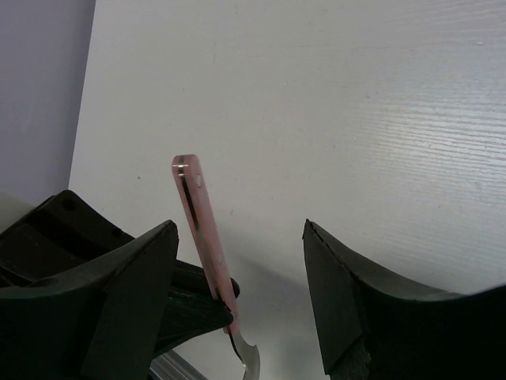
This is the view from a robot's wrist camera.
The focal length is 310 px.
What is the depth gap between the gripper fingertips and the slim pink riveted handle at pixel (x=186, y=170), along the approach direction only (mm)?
7 millimeters.
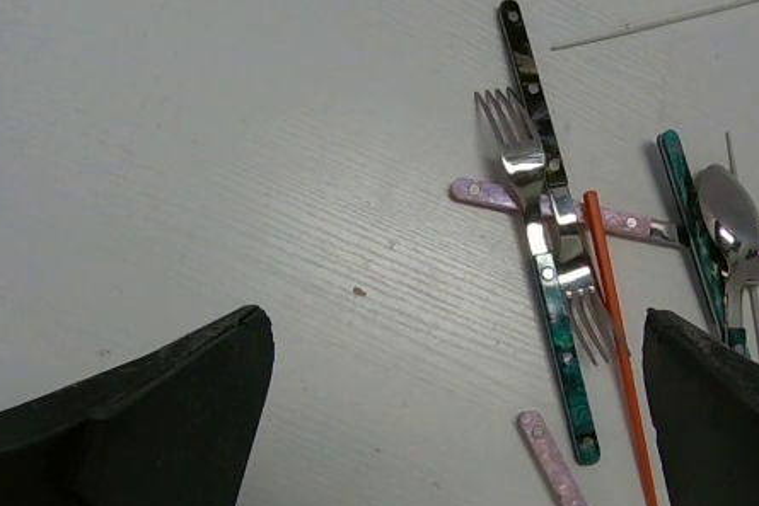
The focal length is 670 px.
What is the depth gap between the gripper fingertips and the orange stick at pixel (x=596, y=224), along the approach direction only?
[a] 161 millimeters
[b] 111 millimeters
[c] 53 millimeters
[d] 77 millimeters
[a]
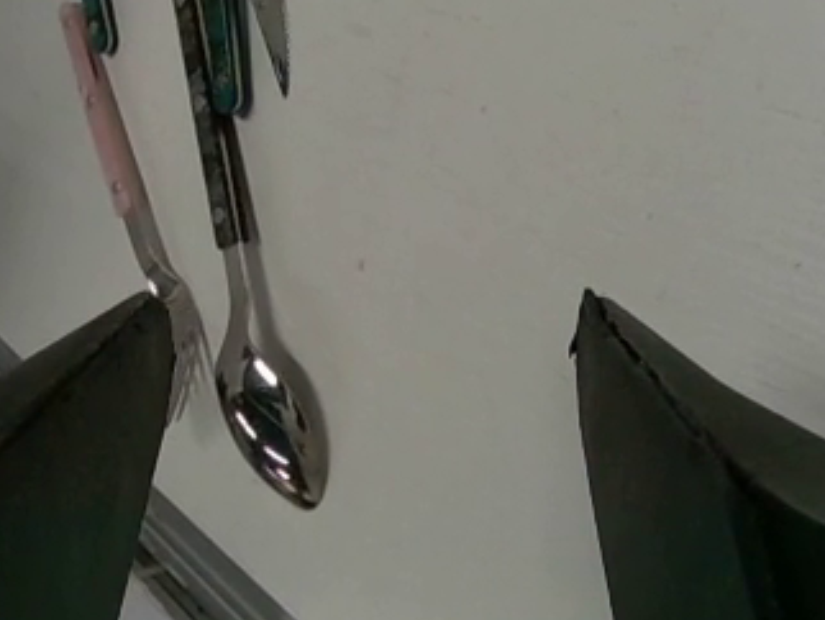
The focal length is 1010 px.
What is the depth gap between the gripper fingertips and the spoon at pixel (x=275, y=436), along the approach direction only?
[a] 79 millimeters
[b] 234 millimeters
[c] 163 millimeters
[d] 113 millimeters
[a]
